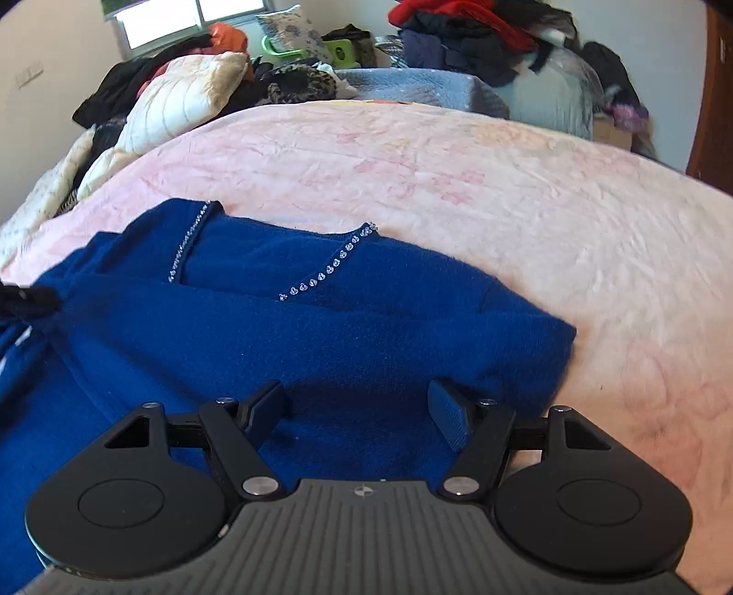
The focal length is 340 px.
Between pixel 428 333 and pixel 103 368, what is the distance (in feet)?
0.715

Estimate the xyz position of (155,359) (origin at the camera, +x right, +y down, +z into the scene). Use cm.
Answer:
(-13.2, 3.4, 18.8)

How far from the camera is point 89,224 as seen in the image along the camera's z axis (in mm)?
384

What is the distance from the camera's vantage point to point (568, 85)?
1072mm

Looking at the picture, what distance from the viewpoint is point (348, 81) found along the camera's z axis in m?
0.733

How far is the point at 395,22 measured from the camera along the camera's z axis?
131.2 centimetres

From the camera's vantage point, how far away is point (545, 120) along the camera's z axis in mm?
1201

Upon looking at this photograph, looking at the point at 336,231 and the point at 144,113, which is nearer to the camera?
the point at 336,231

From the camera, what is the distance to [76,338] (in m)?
0.207

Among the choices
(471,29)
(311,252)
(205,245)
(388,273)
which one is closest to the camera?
(388,273)

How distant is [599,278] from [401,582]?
0.217 m

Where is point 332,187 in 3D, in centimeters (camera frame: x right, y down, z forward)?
(-2.8, -11.1, 30.2)

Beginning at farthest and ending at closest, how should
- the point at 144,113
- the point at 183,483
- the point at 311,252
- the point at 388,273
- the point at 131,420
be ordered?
the point at 144,113 > the point at 311,252 > the point at 388,273 > the point at 131,420 > the point at 183,483

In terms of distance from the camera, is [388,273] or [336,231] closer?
[388,273]

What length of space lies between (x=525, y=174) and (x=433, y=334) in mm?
215

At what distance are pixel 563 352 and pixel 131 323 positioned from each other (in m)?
0.277

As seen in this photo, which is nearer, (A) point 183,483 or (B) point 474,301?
(A) point 183,483

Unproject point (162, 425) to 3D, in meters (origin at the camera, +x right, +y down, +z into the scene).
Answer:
(-0.051, 0.031, 0.073)

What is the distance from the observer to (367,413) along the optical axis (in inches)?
5.83

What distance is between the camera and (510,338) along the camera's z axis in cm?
14.6

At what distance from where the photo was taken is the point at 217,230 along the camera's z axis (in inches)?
10.90

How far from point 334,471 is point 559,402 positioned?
10.9 cm

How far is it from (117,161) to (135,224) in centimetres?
50.4
